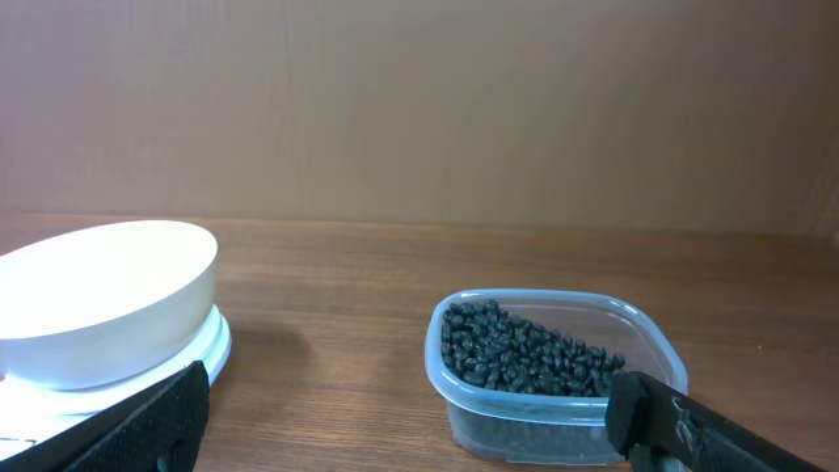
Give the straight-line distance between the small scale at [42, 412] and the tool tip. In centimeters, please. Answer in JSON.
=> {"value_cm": 32.7}
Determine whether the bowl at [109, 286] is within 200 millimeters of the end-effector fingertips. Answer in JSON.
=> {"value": false}
